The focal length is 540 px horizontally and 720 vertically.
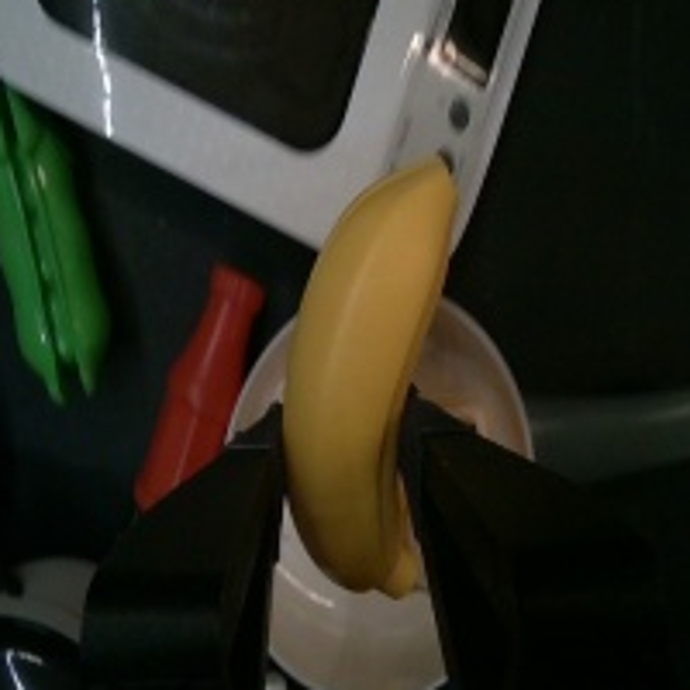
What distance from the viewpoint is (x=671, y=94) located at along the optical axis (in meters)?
0.267

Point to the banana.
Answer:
[370, 360]

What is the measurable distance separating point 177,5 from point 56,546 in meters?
0.207

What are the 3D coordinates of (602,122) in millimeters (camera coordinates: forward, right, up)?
(265, 123, 80)

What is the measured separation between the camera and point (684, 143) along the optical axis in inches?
10.58

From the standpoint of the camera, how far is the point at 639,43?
265mm

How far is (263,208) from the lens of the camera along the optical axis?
0.738 feet

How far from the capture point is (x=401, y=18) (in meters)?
0.223

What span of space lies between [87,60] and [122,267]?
7.4 centimetres

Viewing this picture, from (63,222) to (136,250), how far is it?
0.115 ft

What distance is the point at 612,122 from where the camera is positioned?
10.44 inches

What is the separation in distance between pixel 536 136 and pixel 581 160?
0.078ft

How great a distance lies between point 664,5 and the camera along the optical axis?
265 millimetres

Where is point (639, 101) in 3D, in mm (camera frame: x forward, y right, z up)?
(266, 141, 88)

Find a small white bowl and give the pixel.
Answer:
[484,412]

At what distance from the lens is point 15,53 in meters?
0.217
